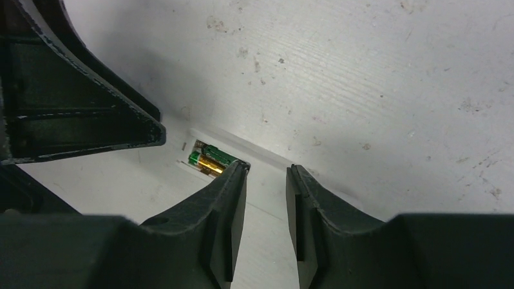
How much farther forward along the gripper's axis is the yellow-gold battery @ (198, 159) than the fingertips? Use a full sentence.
Only counting the approach direction, the yellow-gold battery @ (198, 159) is forward of the fingertip plane by 1.8 in.
